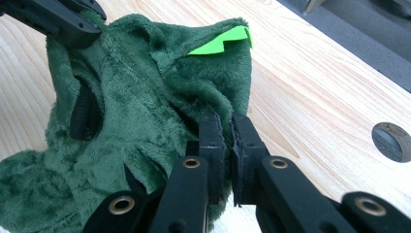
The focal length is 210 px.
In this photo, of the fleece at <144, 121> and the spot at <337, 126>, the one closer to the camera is the fleece at <144, 121>.
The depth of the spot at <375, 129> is 25cm.
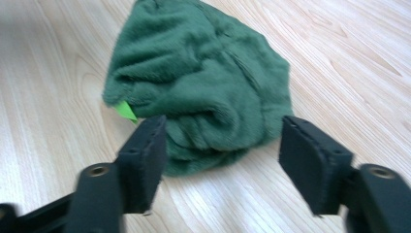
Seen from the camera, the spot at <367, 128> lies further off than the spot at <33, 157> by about 3cm.
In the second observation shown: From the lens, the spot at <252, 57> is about 16cm away.
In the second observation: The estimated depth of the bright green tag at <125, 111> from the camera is 15cm.
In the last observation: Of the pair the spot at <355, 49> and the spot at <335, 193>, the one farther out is the spot at <355, 49>.
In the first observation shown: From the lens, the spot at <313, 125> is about 25cm away.
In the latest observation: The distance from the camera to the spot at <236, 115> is 14cm.
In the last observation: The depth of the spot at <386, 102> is 21cm.
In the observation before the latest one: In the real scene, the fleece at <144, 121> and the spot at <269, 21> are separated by 28cm, point to point.
